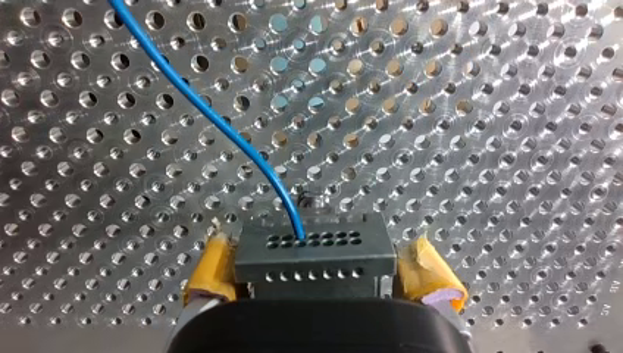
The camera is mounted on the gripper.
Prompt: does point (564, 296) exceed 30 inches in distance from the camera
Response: No.

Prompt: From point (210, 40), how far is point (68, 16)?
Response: 2.7 inches.

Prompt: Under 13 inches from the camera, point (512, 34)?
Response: Yes.

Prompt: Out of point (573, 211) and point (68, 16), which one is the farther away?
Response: Point (573, 211).

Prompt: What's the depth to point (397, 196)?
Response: 10.4 inches.

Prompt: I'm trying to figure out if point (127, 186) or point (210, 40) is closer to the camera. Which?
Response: Point (210, 40).

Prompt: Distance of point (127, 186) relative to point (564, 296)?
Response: 11.5 inches.

